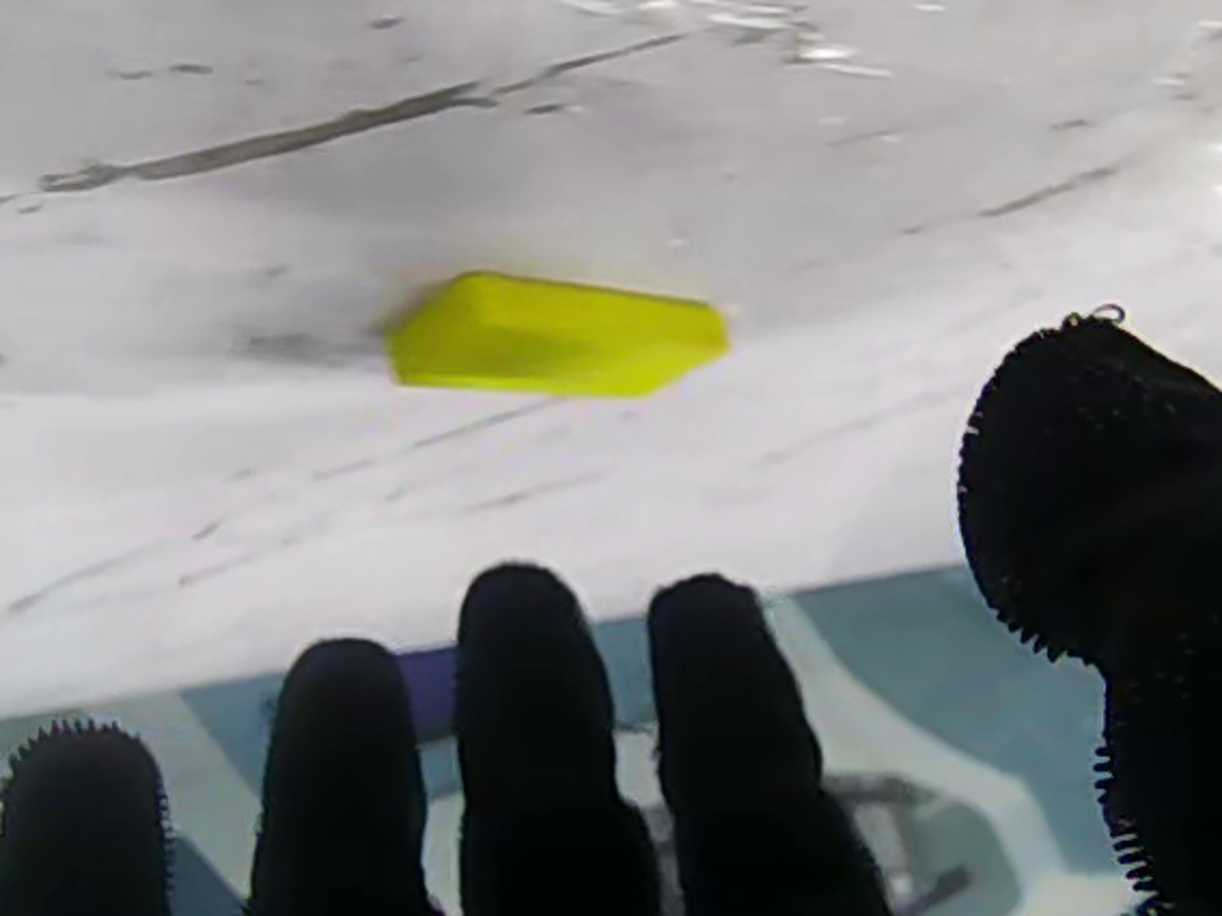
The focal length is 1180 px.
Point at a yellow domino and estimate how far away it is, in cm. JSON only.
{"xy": [557, 332], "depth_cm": 14.5}
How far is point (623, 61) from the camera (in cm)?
10.3
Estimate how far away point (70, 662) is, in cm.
31.1
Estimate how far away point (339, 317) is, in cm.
14.1
